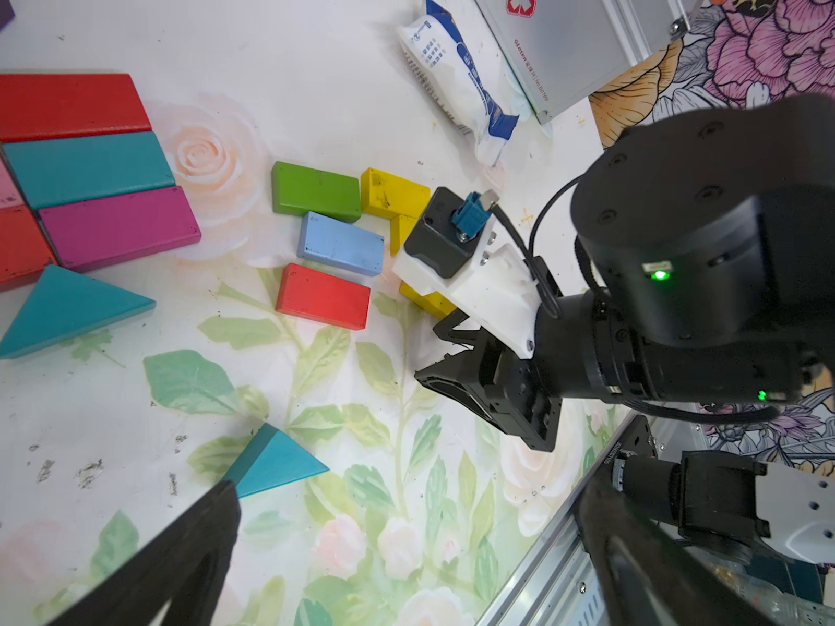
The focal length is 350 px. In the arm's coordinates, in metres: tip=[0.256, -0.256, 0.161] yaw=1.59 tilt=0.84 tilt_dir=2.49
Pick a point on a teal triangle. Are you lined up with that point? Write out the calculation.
Teal triangle: at (67, 314)
Where the gripper would land if lowered straight down: (274, 423)
Offset right in the picture ~ -0.097 m
Offset up in the picture ~ 0.055 m
Picture right, in the arm's axes = (cos(yaw), sin(yaw)) = (cos(1.59), sin(1.59)) = (-0.019, 1.000)
Picture up, in the arm's axes = (-sin(yaw), cos(yaw)) = (-1.000, -0.019)
Move = offset right * picture right + offset up * picture up = -0.097 * (-0.019, 1.000) + 0.055 * (-1.000, -0.019) = (-0.053, -0.098) m
New position = tip + move = (0.256, -0.256) + (-0.053, -0.098) = (0.203, -0.354) m
Distance to move = sqrt((-0.053)**2 + (-0.098)**2) = 0.111 m
Lined up (within 0.02 m)? 0.111 >= 0.02, so no
